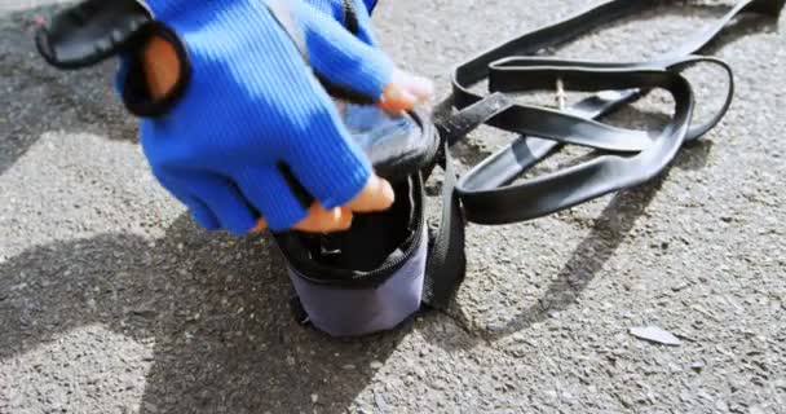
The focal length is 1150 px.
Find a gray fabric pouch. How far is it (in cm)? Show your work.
Pixel: (372, 243)
Opposite edges: (331, 334), (422, 117)
Span in pixels = √((422 - 331)² + (334 - 117)²) = 235 px
True span ≈ 16.0 cm
Depth = focal length × true span / span in pixels = 1150 × 16.0 / 235 = 78.3 cm
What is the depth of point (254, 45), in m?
0.648
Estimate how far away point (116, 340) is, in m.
0.833
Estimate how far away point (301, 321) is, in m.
0.819
